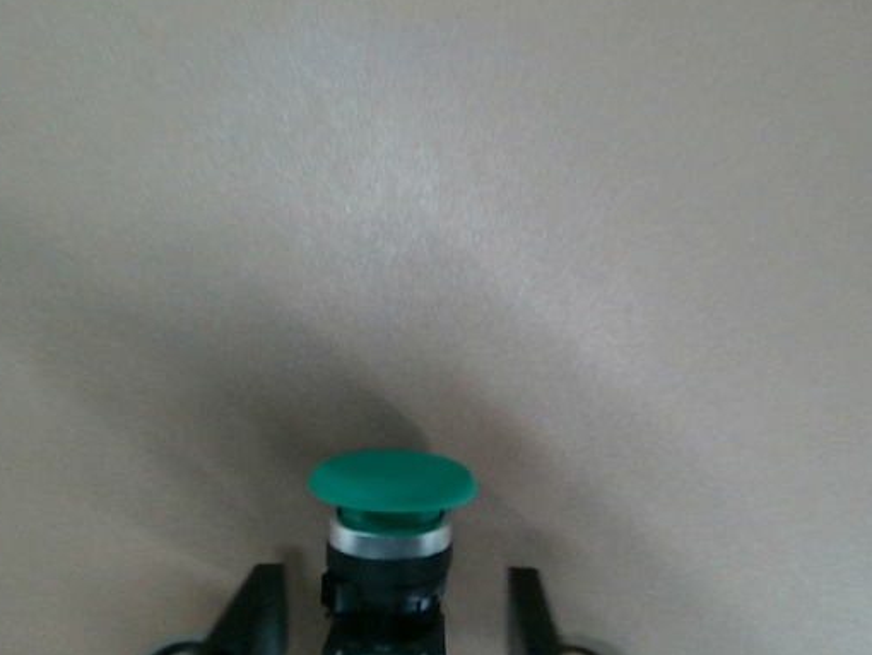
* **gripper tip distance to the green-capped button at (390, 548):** 2.4 cm.
